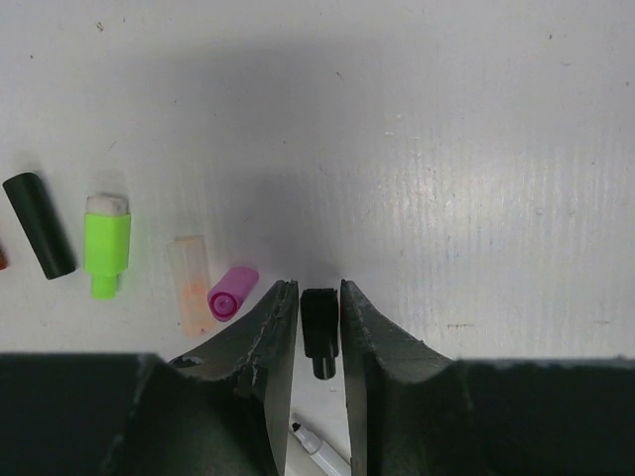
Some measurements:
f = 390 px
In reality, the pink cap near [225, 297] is 1.2 centimeters wide.
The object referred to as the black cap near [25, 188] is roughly 4.1 centimeters long.
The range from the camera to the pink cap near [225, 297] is 13.1 centimeters.
